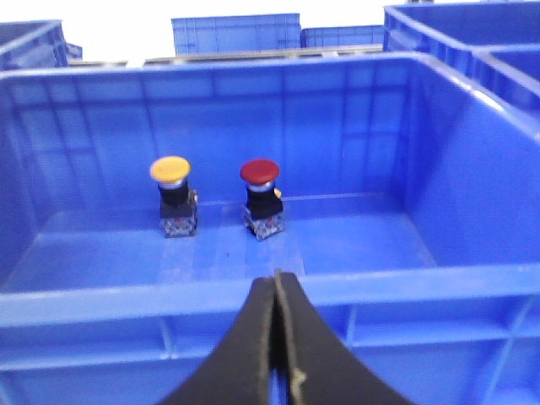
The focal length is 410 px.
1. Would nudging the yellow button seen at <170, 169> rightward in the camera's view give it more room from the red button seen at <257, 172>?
No
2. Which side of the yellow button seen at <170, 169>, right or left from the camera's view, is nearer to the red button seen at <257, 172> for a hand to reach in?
Right
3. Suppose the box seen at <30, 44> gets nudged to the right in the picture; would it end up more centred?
Yes
